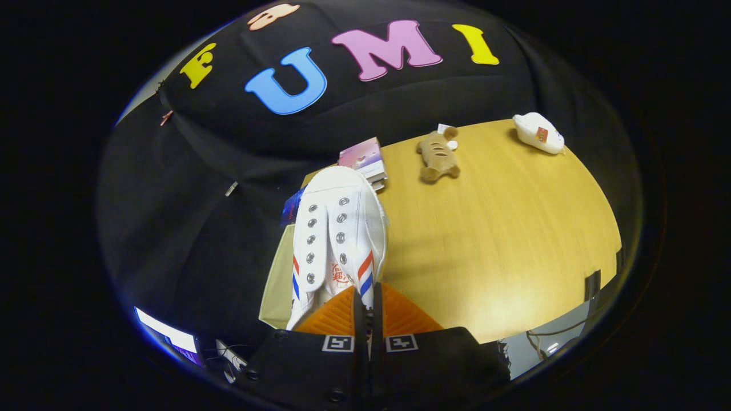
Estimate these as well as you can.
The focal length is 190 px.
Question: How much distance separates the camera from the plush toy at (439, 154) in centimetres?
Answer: about 50.7 cm

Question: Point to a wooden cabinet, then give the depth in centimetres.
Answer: wooden cabinet not visible

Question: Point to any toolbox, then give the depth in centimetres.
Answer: can't see any toolbox

